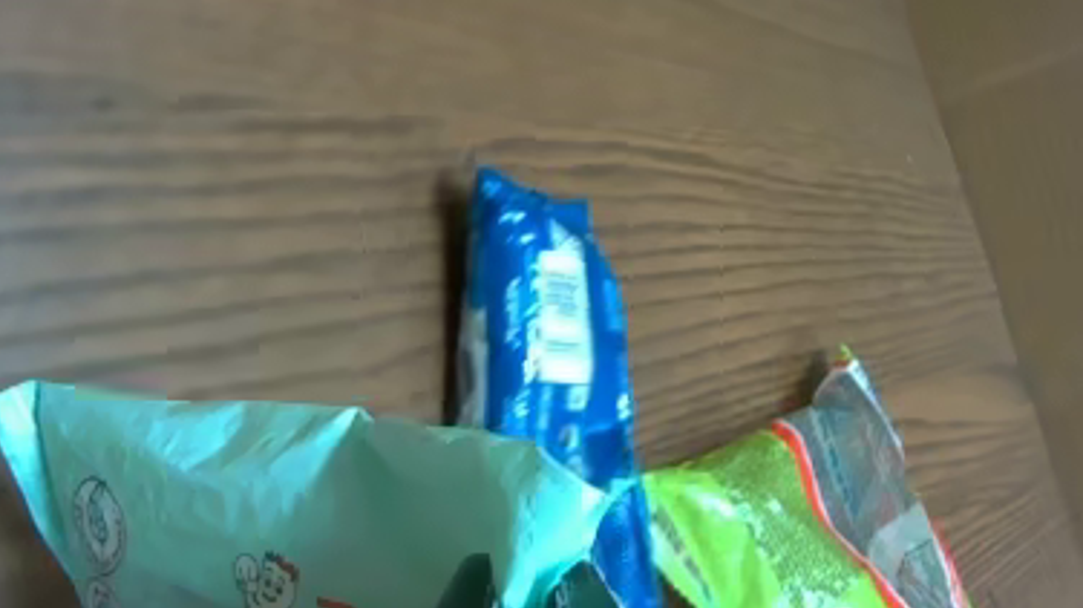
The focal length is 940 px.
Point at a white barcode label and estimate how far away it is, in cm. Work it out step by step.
Position in the image: (565, 329)
Endpoints: (561, 249), (561, 384)
Apparent size = 384 - 249 = 135 px
Actual size ≈ 3.9 cm
Depth = focal length · actual size / apparent size = 940 · 3.9 / 135 = 27.2 cm
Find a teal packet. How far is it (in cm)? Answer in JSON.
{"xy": [263, 528], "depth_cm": 11.1}
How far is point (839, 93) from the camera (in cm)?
54.5
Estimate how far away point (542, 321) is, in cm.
25.4
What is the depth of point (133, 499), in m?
0.13
